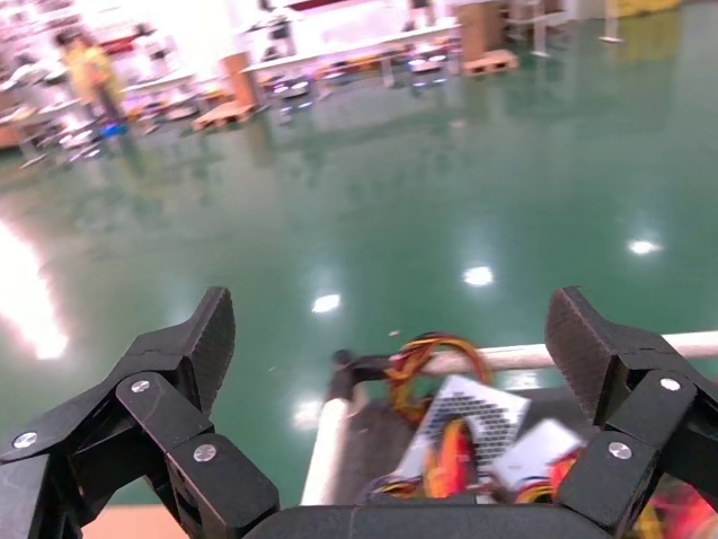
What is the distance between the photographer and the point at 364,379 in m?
0.586

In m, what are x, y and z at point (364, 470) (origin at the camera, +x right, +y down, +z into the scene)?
(0.005, 0.200, 0.484)

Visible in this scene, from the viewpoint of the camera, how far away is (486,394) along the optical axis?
50.3 cm

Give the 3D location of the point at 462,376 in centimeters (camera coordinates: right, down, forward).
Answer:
(11.7, 12.0, 55.4)

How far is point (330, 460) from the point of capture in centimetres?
48.3

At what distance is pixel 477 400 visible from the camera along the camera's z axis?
1.635ft

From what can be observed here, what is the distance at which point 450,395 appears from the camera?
512mm

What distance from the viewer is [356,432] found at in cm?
52.2

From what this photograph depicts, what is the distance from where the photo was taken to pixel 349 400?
564 mm

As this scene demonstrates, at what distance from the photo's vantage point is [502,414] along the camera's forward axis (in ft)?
1.546

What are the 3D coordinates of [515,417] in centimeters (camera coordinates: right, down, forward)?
(14.8, 14.0, 46.2)

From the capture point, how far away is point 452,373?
0.552 m
